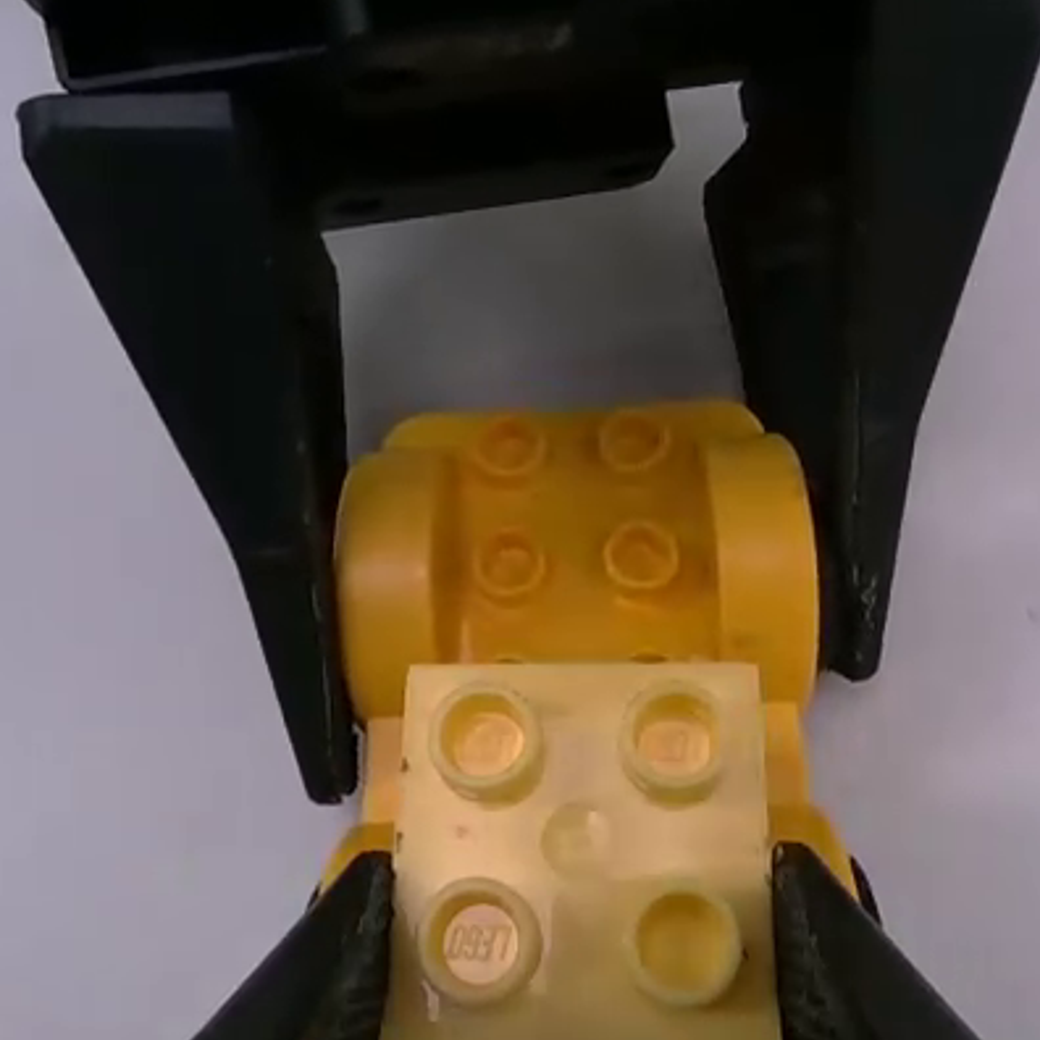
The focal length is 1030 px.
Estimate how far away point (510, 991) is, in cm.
8.3
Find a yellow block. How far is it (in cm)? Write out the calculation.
Location: (581, 1001)
Endpoints: (397, 906), (768, 906)
Apparent size = 768 - 397 = 371 px
Real size ~ 3.1 cm
Depth = focal length * real size / apparent size = 1030 * 3.1 / 371 = 8.6 cm
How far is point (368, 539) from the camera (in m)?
0.117
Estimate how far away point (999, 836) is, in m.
0.132
